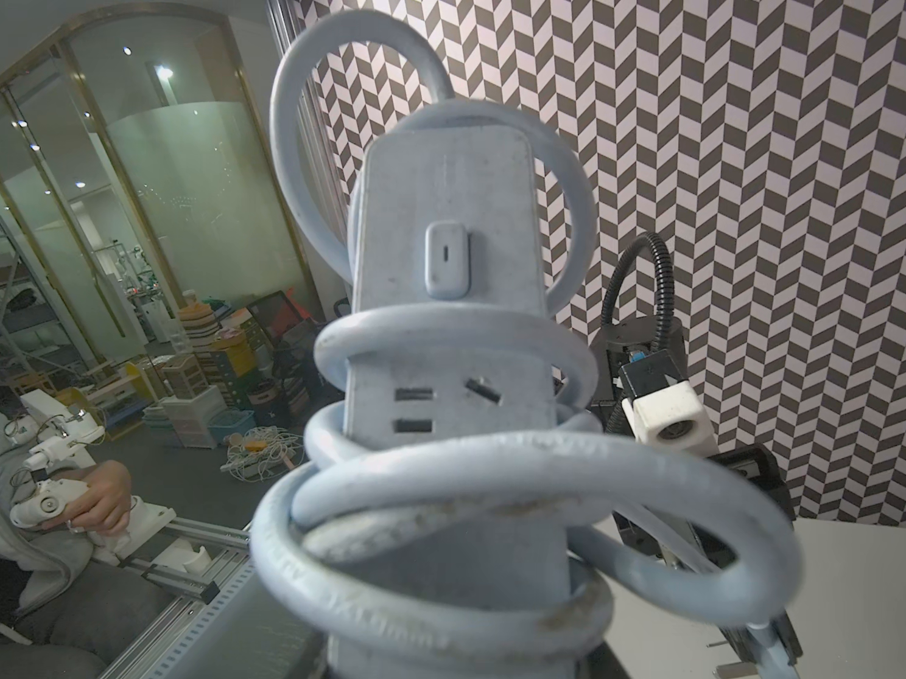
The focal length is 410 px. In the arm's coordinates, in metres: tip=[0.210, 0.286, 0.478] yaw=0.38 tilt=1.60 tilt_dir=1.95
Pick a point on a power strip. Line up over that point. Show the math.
Power strip: pixel (445, 251)
Spot straight below the gripper: (435, 611)
Error right in the image ≈ 0.014 m
Error up in the image ≈ 0.024 m
Image right, in the arm's axes = (cos(yaw), sin(yaw)) = (cos(0.38), sin(0.38)) = (0.929, 0.371)
Image up, in the arm's axes = (-sin(yaw), cos(yaw)) = (-0.371, 0.929)
Move = error right × image right + error up × image up = 0.014 × (0.929, 0.371) + 0.024 × (-0.371, 0.929) = (0.004, 0.027) m
Target = tip + move = (0.210, 0.286) + (0.004, 0.027) = (0.214, 0.313) m
Length of the move = √(0.004² + 0.027²) = 0.027 m
Already lined up (within 0.02 m)? 0.027 ≥ 0.02, so no
